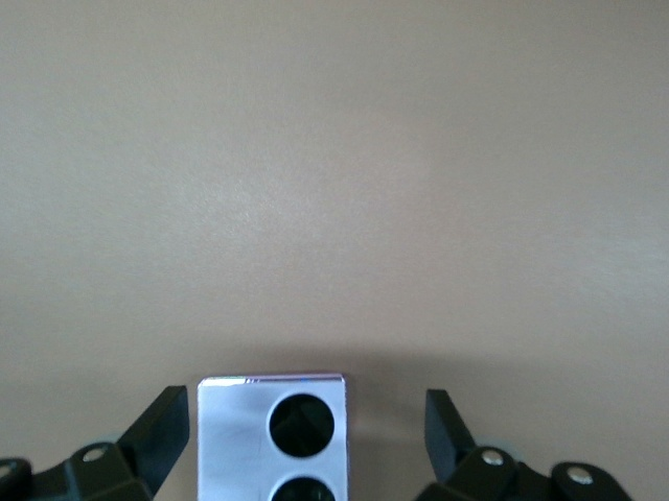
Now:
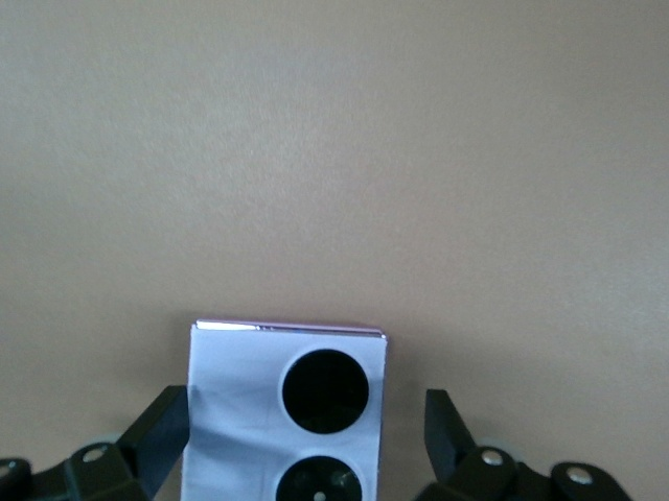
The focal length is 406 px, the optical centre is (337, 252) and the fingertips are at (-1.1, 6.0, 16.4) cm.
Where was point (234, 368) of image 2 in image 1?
[232, 413]
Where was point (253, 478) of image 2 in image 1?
[252, 498]
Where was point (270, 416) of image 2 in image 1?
[261, 448]
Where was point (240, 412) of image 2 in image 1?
[239, 447]
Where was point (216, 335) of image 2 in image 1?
[217, 389]
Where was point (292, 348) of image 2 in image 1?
[274, 394]
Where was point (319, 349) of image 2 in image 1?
[294, 393]
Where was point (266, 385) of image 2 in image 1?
[257, 424]
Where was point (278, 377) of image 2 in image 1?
[265, 417]
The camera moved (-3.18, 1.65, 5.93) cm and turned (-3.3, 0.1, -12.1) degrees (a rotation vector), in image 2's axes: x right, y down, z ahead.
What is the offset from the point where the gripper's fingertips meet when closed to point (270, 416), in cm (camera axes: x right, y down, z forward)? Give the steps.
In image 1: (261, 448)
Lens distortion: small
Corrected for the turn = (261, 448) rotated by (3.3, -0.1, 12.1) degrees = (226, 401)
Shift in x = 226 - 270 = -44 px
Pixels from centre = 226 - 337 = -111 px
Depth = (focal length * move right - pixels from centre * move ahead) / shift = (406 * (-3.18) - (-111) * 5.93) / (-44) = (-1291.08 - (-658.23)) / (-44) = -632.85 / (-44) = 14.4 cm
Right of the camera = (x - centre x) * depth / focal length = (270 - 337) * 14.4 / 406 = -2.4 cm
Down from the camera = (y - centre y) * depth / focal length = (416 - 252) * 14.4 / 406 = 5.8 cm
From the fingertips = (right, down, depth) - fingertips = (-2.4, 5.8, 14.4) - (-1.1, 6.0, 16.4) = (-1.3, -0.2, -2.0) cm
If I closed now, would that point be between the fingertips? yes
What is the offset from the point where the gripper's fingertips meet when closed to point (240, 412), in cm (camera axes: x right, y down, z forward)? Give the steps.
In image 1: (239, 447)
Lens distortion: small, but the parallax is too slight for a reliable depth
Depth ≈ 15.1 cm
Right of the camera = (x - centre x) * depth / focal length = (240 - 337) * 15.1 / 406 = -3.6 cm
Down from the camera = (y - centre y) * depth / focal length = (412 - 252) * 15.1 / 406 = 6.0 cm
From the fingertips = (right, down, depth) - fingertips = (-3.6, 6.0, 15.1) - (-1.1, 6.0, 16.4) = (-2.5, 0.0, -1.3) cm
If I closed now, would that point be between the fingertips? maybe
